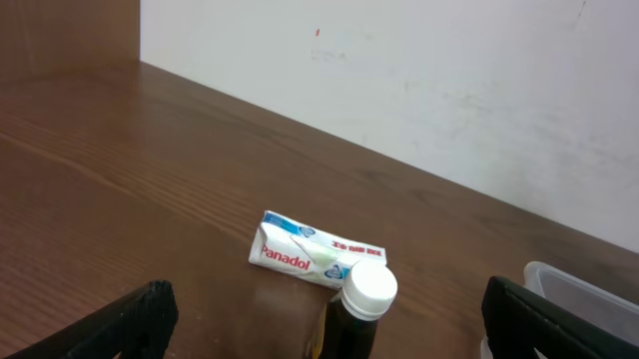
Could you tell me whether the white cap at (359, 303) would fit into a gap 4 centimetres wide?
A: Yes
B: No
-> A
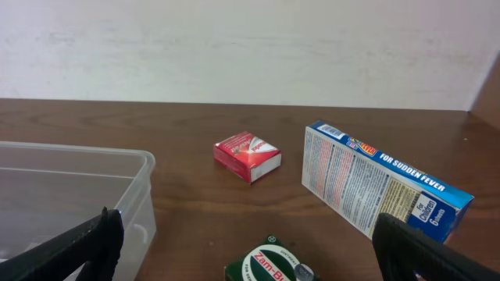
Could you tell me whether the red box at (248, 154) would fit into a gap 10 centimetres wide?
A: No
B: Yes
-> B
